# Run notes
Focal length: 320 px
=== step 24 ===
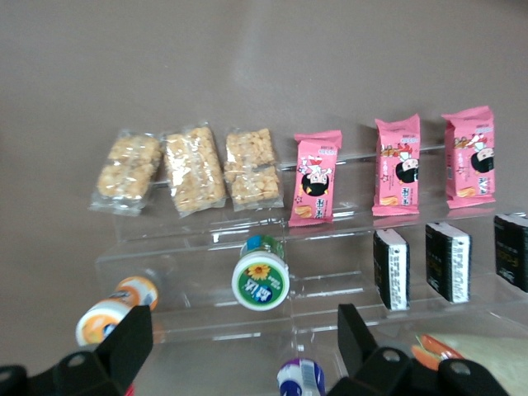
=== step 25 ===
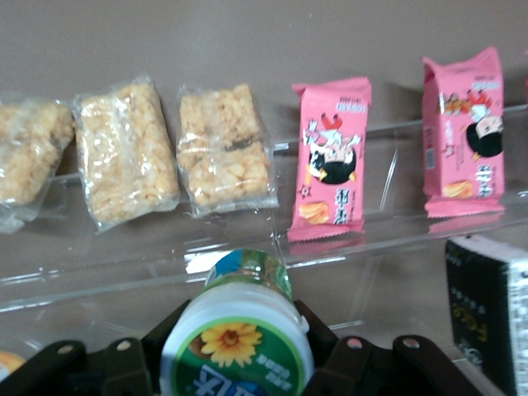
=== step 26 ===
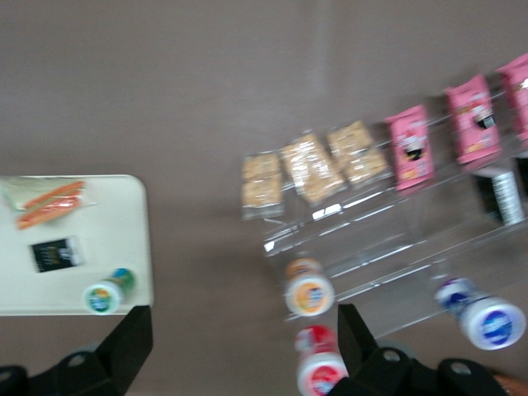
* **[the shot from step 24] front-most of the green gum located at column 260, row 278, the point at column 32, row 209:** the green gum located at column 260, row 278
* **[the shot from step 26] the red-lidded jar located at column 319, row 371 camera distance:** 366 mm
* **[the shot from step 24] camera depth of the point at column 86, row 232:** 466 mm
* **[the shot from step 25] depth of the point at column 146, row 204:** 231 mm
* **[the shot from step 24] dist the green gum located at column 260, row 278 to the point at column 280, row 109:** 244 mm
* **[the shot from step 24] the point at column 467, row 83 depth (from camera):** 435 mm
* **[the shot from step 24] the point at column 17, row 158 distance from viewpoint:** 450 mm
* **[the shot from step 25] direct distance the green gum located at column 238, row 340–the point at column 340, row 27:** 281 mm
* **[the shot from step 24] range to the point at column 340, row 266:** 472 mm
